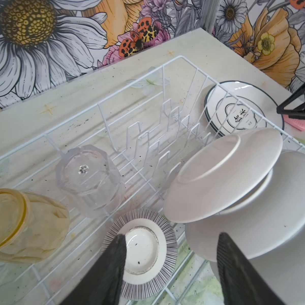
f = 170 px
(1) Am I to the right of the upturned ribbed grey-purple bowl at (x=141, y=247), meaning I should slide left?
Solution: Yep
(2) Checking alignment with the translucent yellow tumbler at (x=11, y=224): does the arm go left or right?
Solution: Pretty sure it's left.
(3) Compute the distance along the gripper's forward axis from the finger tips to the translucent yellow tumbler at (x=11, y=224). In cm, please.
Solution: Roughly 6.9 cm.
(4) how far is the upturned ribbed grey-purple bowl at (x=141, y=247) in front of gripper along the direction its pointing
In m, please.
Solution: 0.078 m.
